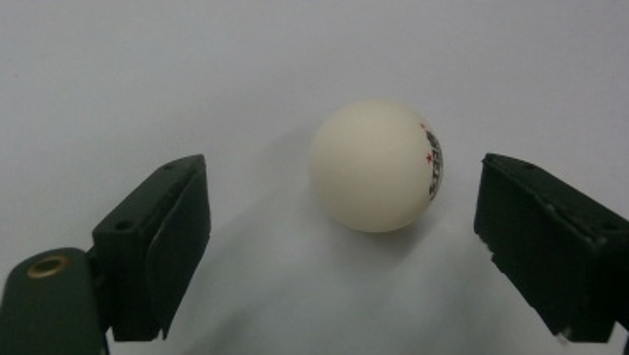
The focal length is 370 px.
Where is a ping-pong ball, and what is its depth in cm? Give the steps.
Pixel: (375, 156)
Opposite edges: (309, 166), (442, 166)
Span in the image = 442 − 309 = 133 px
Real span ≈ 3.7 cm
Depth = focal length × real span / span in the image = 370 × 3.7 / 133 = 10.3 cm
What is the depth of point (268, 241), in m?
0.12
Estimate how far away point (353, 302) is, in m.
0.11
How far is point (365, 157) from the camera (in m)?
0.10
